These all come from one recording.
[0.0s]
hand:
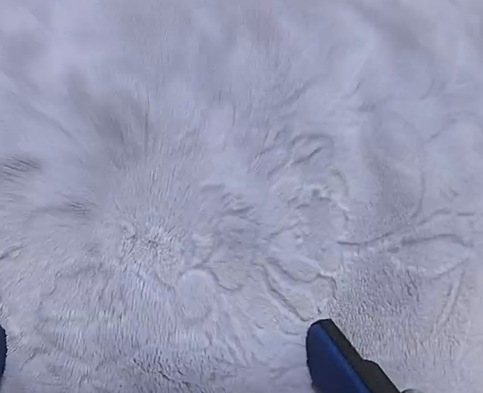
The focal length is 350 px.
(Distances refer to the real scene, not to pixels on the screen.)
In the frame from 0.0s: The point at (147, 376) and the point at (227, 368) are 2.9 centimetres apart.
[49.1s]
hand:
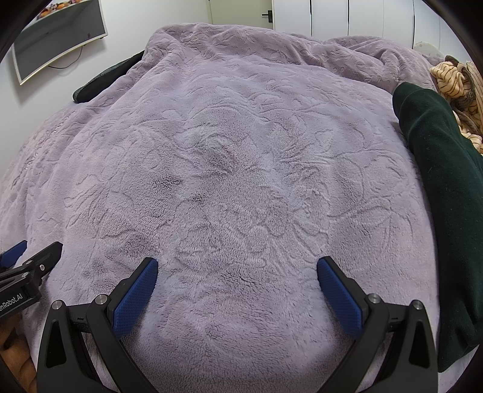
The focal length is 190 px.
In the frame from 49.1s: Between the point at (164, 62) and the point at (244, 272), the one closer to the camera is the point at (244, 272).
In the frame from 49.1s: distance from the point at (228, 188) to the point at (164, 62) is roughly 25.4 centimetres
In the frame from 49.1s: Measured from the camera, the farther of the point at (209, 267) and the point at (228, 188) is the point at (228, 188).
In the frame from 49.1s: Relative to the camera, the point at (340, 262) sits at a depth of 9.2 centimetres.
